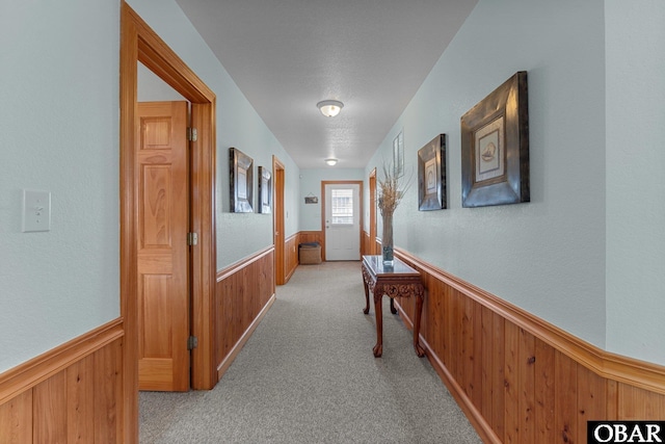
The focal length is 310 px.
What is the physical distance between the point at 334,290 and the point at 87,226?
404 centimetres

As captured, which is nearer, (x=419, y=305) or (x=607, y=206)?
(x=607, y=206)

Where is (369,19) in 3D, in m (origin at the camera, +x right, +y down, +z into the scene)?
(0.22, -1.22, 1.84)

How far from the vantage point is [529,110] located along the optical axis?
1.24 m

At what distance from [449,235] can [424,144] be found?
99 cm

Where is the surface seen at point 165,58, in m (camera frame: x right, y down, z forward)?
(-0.86, -0.85, 1.59)

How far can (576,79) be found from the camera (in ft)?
3.26

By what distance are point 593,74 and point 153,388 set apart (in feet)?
9.29

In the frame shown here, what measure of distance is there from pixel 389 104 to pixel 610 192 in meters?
2.67

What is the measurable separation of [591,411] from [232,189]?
2.42m

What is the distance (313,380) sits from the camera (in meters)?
2.24

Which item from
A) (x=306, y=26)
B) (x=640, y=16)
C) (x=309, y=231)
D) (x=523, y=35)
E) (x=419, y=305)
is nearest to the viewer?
(x=640, y=16)

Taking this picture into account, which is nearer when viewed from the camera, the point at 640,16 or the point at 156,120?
the point at 640,16

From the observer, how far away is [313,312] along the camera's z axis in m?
3.82

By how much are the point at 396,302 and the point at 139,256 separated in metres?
2.84

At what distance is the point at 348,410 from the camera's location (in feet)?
6.21

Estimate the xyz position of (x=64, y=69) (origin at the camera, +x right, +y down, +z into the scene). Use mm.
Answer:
(-853, -487, 977)

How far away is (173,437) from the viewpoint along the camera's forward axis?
1.67m

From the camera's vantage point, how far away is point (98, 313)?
1119mm

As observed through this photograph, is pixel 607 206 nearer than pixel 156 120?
Yes

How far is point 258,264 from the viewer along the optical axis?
3.51 metres

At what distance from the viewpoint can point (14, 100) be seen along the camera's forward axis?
822 millimetres

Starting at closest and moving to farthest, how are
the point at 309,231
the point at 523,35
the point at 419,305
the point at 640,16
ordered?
1. the point at 640,16
2. the point at 523,35
3. the point at 419,305
4. the point at 309,231
